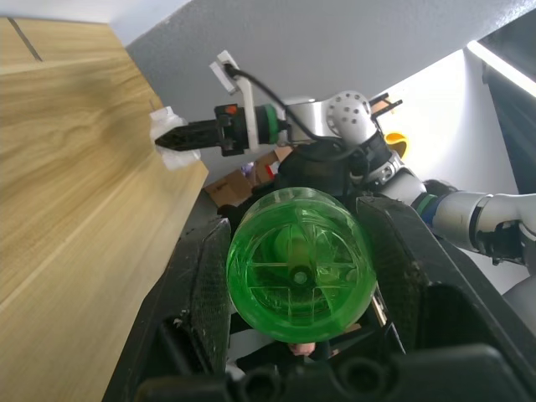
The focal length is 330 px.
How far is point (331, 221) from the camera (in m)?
0.09
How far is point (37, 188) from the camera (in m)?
0.30
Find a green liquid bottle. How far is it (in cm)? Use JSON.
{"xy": [302, 276], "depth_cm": 9.7}
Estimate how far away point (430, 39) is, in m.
0.75
